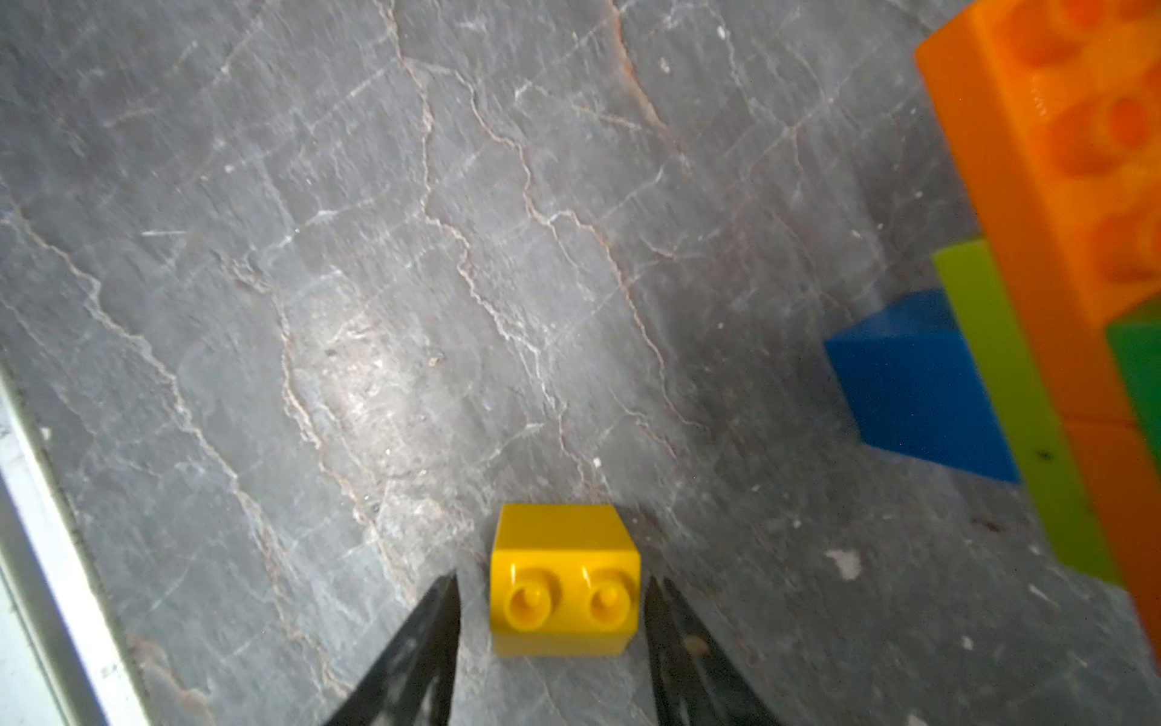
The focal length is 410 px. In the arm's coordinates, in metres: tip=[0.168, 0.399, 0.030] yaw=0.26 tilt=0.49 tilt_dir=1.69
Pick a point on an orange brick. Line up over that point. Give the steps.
Orange brick: pixel (1042, 74)
Going straight down, the gripper lands at: (561, 596)
Error right in the picture ≈ 0.064 m
Error up in the picture ≈ 0.090 m
Picture right, in the arm's axes = (cos(yaw), sin(yaw)) = (cos(0.26), sin(0.26)) = (0.966, 0.257)
Picture up, in the arm's axes = (-sin(yaw), cos(yaw)) = (-0.257, 0.966)
Move = error right × picture right + error up × picture up = 0.064 × (0.966, 0.257) + 0.090 × (-0.257, 0.966) = (0.039, 0.103) m
Target = tip + move = (0.168, 0.399) + (0.039, 0.103) = (0.207, 0.502) m
Distance to move = √(0.039² + 0.103²) = 0.110 m
Lined up to begin with (within 0.02 m)? 0.110 ≥ 0.02, so no
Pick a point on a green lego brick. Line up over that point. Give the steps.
Green lego brick: pixel (1030, 421)
Going straight down, the gripper lands at: (561, 596)
Error right in the picture ≈ 0.079 m
Error up in the picture ≈ 0.042 m
Picture right, in the arm's axes = (cos(yaw), sin(yaw)) = (cos(0.26), sin(0.26)) = (0.966, 0.257)
Picture up, in the arm's axes = (-sin(yaw), cos(yaw)) = (-0.257, 0.966)
Move = error right × picture right + error up × picture up = 0.079 × (0.966, 0.257) + 0.042 × (-0.257, 0.966) = (0.066, 0.061) m
Target = tip + move = (0.168, 0.399) + (0.066, 0.061) = (0.234, 0.460) m
Distance to move = √(0.066² + 0.061²) = 0.090 m
Lined up to begin with (within 0.02 m)? 0.090 ≥ 0.02, so no
